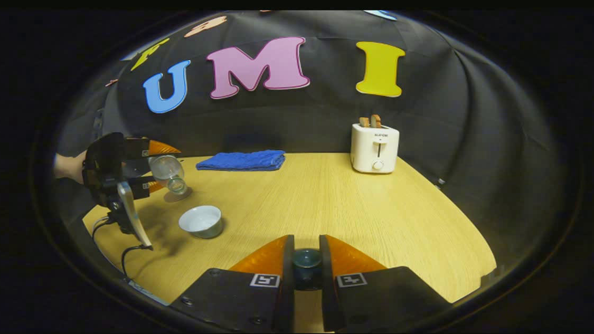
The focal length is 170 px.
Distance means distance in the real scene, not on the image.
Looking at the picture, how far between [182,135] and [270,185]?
0.591 m

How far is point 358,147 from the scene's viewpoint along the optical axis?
1.671 ft

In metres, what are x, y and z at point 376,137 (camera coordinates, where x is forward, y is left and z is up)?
(0.456, -0.223, 0.100)

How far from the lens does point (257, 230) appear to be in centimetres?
29.1

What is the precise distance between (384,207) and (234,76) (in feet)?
2.189

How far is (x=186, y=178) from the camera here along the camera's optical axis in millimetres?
549

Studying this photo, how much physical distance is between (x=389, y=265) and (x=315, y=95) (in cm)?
60.2

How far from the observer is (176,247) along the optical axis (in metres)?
0.232

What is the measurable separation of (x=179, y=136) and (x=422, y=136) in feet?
3.697

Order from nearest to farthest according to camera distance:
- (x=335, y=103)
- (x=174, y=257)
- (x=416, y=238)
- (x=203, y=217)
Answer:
(x=174, y=257) < (x=416, y=238) < (x=203, y=217) < (x=335, y=103)

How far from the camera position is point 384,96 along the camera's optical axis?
0.543 m

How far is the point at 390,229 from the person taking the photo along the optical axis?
26.9cm

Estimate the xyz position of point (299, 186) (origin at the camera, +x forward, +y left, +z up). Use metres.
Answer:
(0.459, -0.006, -0.058)

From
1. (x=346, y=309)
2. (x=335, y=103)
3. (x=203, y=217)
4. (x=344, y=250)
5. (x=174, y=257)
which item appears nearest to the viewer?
(x=346, y=309)

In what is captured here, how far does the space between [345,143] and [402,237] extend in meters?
0.519

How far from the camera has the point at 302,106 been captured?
2.005 feet

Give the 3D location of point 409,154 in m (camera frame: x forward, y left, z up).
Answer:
(0.674, -0.510, 0.081)

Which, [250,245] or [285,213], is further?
[285,213]

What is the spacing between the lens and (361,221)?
0.987 feet

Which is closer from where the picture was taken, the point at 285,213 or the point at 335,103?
the point at 285,213

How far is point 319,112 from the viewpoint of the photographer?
0.621 m

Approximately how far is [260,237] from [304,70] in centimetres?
57.7

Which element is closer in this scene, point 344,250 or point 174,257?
point 344,250
